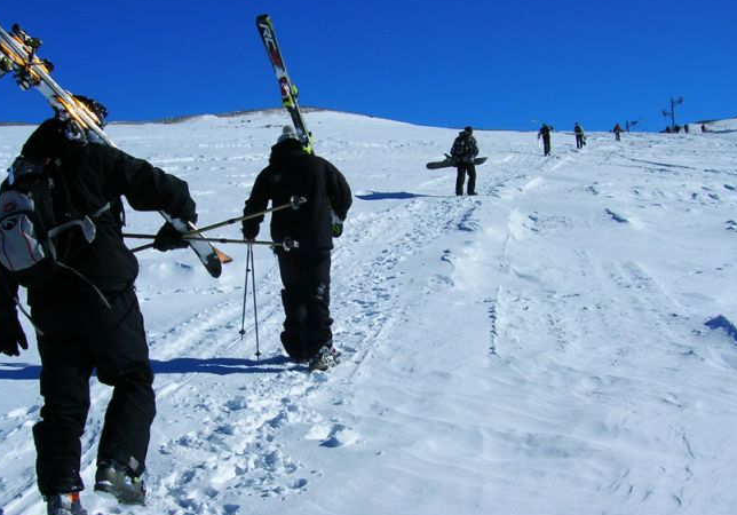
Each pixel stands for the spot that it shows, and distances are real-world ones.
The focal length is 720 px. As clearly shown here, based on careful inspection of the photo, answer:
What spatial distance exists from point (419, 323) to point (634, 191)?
9809 millimetres

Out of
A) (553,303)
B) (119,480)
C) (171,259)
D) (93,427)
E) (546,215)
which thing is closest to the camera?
(119,480)

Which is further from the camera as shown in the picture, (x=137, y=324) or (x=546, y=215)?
(x=546, y=215)

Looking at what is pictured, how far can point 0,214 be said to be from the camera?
112 inches

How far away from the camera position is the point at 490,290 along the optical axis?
747 cm

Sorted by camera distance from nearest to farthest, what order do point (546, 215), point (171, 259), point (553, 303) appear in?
1. point (553, 303)
2. point (171, 259)
3. point (546, 215)

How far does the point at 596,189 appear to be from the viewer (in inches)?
598

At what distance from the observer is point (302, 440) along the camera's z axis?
12.4 ft

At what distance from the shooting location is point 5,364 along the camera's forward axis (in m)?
5.58

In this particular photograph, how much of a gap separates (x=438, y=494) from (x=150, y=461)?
1495 mm

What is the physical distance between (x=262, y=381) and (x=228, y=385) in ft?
0.77

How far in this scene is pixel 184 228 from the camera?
4018 millimetres

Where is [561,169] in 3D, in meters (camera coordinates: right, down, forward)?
(5.17, -2.34, 19.80)

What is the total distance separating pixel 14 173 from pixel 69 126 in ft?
0.97

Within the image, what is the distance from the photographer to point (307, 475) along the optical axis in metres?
3.32

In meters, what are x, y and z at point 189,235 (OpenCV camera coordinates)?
(-0.99, -0.12, 3.97)

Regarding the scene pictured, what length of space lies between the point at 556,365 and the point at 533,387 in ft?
1.60

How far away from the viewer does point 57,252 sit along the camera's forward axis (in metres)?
2.94

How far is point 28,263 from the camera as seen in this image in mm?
2819

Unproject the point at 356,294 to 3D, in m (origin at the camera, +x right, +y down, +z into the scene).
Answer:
(-0.13, 0.40, 7.71)

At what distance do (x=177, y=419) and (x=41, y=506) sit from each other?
1099mm
